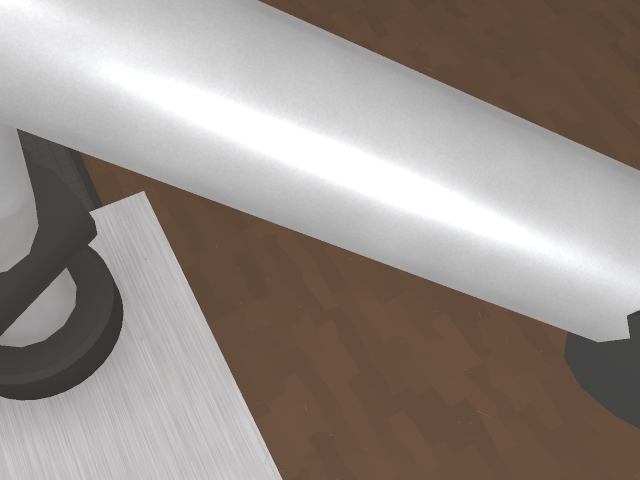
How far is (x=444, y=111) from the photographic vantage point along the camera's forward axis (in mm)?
213

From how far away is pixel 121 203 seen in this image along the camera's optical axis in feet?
1.729

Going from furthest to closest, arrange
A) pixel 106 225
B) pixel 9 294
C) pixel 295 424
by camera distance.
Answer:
pixel 295 424
pixel 106 225
pixel 9 294

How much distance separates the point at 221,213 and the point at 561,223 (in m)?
1.257

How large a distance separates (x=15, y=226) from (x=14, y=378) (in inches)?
5.14

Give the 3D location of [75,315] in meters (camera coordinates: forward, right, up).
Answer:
(0.440, -0.150, -0.046)

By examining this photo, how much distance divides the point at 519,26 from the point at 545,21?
0.069 metres

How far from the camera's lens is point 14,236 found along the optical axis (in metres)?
0.337

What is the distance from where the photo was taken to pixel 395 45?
1703 millimetres

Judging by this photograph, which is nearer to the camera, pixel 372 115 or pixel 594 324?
pixel 372 115

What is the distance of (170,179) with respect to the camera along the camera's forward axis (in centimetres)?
21.2

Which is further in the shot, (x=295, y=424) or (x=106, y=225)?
(x=295, y=424)

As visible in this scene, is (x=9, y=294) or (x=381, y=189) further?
(x=9, y=294)

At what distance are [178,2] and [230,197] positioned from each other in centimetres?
5.6

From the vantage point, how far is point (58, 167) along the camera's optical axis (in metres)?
0.546

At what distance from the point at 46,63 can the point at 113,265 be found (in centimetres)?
33.0

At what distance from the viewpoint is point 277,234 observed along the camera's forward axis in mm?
1419

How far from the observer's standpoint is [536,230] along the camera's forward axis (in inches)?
8.54

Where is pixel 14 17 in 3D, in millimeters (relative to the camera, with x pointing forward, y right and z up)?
(179, -76, 55)

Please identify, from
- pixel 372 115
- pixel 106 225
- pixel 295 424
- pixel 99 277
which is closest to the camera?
pixel 372 115

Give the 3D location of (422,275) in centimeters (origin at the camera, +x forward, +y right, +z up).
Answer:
(23.5, 3.4, -1.2)

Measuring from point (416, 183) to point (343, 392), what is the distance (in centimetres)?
107.8

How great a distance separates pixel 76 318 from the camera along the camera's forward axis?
0.439m
